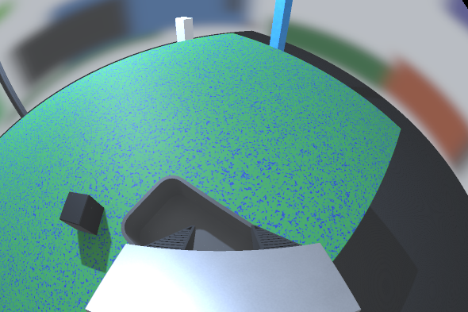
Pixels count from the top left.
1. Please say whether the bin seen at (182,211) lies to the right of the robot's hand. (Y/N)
N
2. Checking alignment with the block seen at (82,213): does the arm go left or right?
Left
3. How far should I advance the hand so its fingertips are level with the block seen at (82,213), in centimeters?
~8.0 cm
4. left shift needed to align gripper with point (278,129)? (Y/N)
N
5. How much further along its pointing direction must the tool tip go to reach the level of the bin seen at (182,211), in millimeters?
~148 mm
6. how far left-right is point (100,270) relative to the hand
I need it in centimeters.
Left by 21.1 cm
